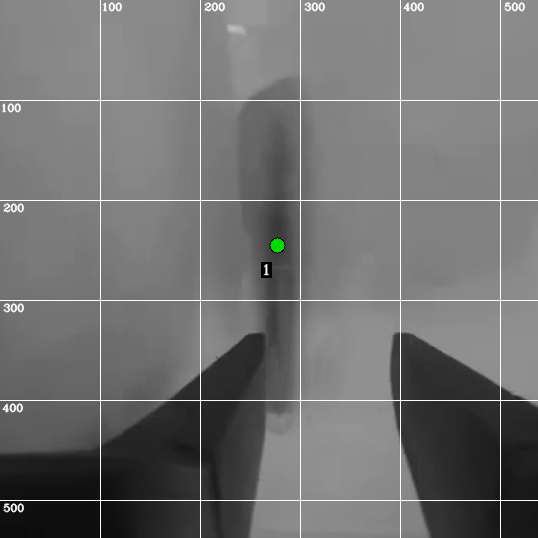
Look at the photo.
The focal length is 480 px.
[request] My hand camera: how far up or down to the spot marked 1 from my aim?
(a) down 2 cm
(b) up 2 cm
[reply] b
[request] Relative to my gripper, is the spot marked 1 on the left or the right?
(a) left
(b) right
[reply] a
